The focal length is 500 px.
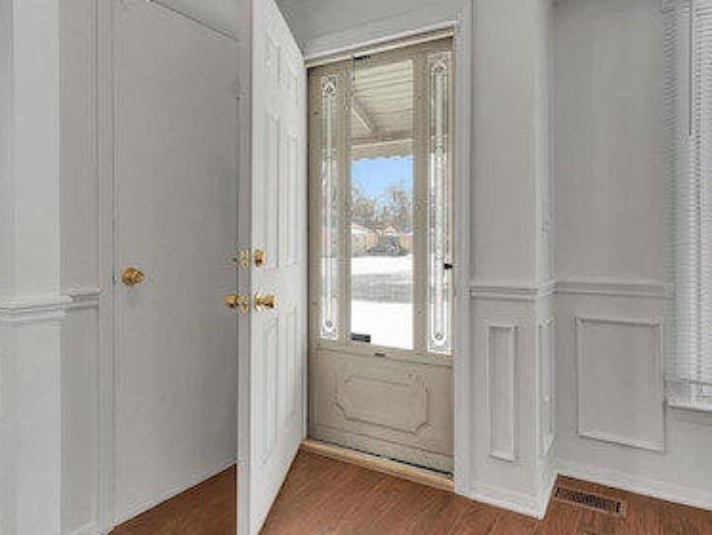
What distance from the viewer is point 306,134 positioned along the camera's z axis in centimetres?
282

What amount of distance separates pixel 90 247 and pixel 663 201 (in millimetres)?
2473

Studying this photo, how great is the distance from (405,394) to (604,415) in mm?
973

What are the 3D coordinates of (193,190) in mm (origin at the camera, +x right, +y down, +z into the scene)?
(-761, -371, 2364)

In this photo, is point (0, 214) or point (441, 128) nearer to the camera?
point (0, 214)

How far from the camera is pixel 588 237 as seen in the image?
94.9 inches

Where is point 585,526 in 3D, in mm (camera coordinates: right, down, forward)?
(954, 1066, 2063)

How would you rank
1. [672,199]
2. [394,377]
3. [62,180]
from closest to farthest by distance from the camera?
[62,180] < [672,199] < [394,377]

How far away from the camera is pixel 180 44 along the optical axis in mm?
2271

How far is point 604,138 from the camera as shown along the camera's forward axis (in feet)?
7.68

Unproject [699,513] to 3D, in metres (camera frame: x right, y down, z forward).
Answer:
(1.49, 1.06, 2.14)

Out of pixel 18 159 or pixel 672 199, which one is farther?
pixel 672 199

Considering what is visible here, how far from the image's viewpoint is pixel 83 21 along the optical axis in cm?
191

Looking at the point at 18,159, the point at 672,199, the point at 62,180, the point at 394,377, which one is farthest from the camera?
the point at 394,377

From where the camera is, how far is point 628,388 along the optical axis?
234 cm

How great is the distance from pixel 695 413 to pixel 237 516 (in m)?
2.02

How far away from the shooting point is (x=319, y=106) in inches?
110

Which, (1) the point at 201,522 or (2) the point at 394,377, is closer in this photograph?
(1) the point at 201,522

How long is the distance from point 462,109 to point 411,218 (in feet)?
2.01

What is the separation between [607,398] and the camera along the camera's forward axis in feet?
7.84

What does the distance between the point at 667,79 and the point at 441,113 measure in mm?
1028

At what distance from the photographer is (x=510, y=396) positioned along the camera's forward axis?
7.24 ft

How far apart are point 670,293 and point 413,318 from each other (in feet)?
3.96
